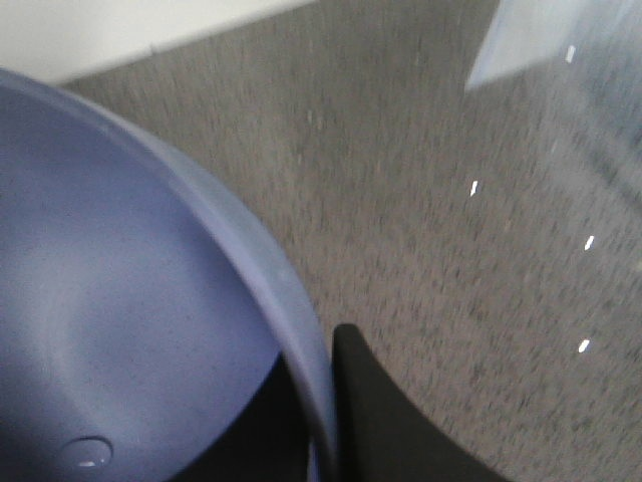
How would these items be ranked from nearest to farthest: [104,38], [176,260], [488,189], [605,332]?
[176,260], [605,332], [488,189], [104,38]

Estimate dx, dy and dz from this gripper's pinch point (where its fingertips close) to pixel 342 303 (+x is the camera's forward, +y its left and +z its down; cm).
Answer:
(23.3, -1.2, 2.0)

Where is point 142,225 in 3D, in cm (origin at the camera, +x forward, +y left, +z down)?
(14.1, 5.2, -0.1)

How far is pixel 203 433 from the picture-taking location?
14.1 cm

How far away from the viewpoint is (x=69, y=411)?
15.0 cm

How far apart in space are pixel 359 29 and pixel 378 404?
0.404 metres

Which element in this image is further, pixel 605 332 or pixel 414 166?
pixel 414 166

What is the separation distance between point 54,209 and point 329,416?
10.4 cm

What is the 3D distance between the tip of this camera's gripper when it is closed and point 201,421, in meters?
0.049

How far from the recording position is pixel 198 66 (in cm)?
42.0

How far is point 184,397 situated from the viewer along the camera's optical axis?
142mm

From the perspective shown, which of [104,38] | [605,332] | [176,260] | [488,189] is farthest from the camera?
[104,38]

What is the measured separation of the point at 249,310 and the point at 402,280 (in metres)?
0.230

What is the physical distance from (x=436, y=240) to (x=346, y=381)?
11.28 inches

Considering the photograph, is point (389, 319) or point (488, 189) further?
point (488, 189)

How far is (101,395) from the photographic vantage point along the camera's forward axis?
5.84 inches

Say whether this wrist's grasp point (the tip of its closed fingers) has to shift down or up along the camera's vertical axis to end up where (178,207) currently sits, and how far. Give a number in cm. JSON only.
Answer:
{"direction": "up", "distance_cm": 3.8}

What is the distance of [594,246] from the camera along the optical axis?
357 mm

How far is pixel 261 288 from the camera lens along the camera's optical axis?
9.4 centimetres

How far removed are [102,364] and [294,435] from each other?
0.100 meters

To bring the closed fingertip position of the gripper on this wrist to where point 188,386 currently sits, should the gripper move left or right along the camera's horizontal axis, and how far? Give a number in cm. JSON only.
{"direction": "left", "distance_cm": 4.0}

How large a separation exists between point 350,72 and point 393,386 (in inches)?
14.34

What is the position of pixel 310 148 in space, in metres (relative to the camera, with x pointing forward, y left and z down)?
(0.392, 0.011, -0.066)

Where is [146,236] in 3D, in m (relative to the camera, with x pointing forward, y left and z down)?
(0.142, 0.051, 0.002)

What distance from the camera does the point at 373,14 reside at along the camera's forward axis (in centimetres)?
43.5

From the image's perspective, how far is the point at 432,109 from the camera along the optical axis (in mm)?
400

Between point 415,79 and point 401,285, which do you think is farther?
point 415,79
